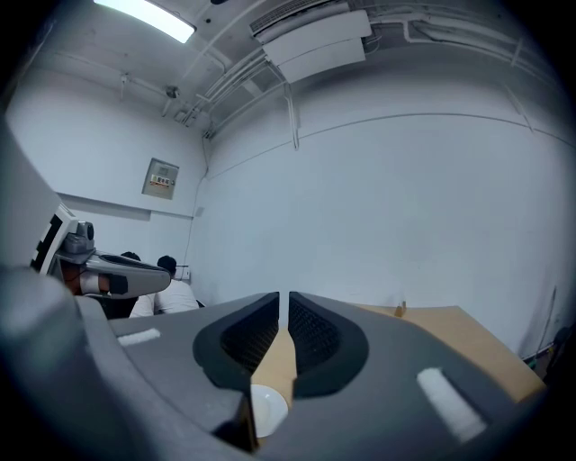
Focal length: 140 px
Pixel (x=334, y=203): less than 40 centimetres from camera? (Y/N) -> N
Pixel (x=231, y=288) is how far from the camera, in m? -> 1.328 metres
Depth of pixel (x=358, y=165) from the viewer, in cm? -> 82.2 centimetres
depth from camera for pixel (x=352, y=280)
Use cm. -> 77.4 centimetres
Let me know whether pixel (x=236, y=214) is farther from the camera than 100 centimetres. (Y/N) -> Y
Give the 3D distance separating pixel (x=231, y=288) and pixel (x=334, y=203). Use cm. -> 129.7 centimetres
